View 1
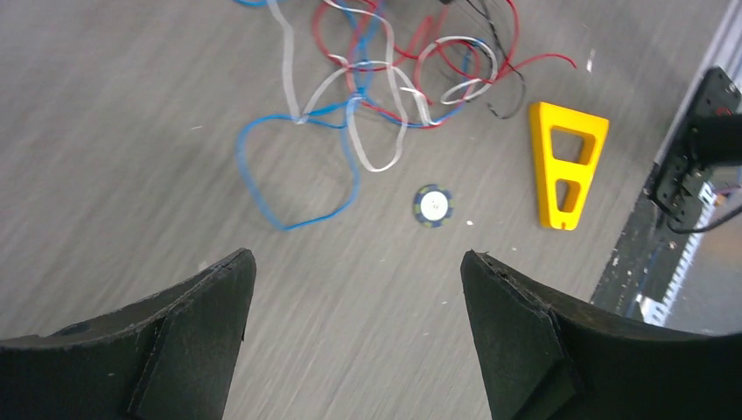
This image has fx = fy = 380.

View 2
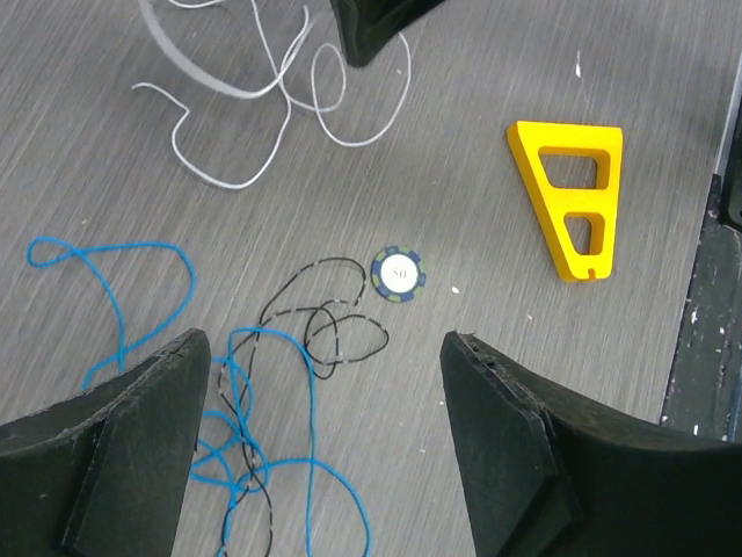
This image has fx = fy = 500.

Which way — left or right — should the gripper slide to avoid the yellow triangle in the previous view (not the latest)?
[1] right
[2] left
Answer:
[2] left
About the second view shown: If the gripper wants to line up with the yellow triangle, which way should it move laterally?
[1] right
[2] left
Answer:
[1] right
